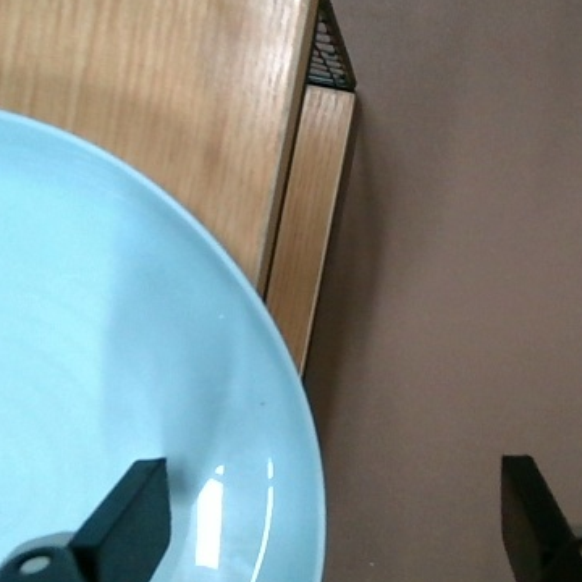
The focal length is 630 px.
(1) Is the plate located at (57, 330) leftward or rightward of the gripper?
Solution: Left
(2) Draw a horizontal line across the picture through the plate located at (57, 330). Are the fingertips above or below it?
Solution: Below
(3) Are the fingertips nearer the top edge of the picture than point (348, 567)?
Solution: Yes
